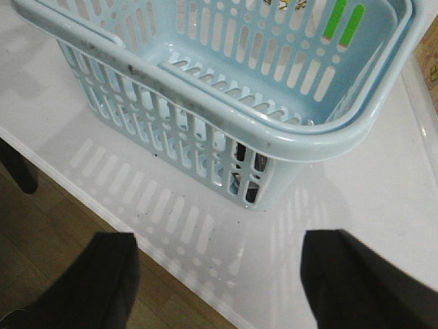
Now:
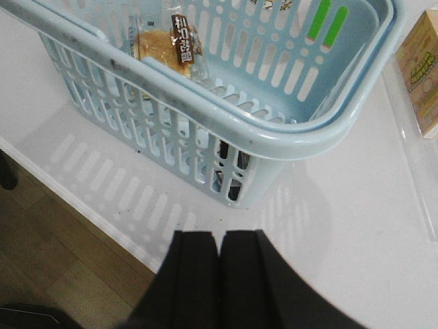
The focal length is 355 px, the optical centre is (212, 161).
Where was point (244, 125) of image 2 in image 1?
[261, 127]
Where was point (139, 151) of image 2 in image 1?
[156, 155]
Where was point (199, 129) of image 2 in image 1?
[215, 132]
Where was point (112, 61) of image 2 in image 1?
[129, 66]
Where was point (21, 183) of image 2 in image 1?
[41, 187]
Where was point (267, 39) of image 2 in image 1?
[282, 40]
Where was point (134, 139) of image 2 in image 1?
[151, 142]
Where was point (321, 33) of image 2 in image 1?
[337, 32]
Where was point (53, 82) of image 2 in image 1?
[71, 88]
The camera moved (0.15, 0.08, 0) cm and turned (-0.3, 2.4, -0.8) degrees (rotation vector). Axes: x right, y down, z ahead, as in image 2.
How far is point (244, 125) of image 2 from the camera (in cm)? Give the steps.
In image 1: (261, 127)
Lens distortion: small
With the camera's turn undone = (261, 127) rotated by (0.3, -2.4, 0.8) degrees = (246, 126)
Shift in x = 246 - 244 = 2 px, too small to triangulate
Depth: about 22.0 cm
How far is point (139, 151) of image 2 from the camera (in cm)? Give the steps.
In image 1: (156, 155)
Lens distortion: small
With the camera's turn undone = (156, 155) rotated by (0.3, -2.4, 0.8) degrees = (141, 152)
Shift in x = 141 - 139 = 2 px, too small to triangulate
Depth: about 41.4 cm
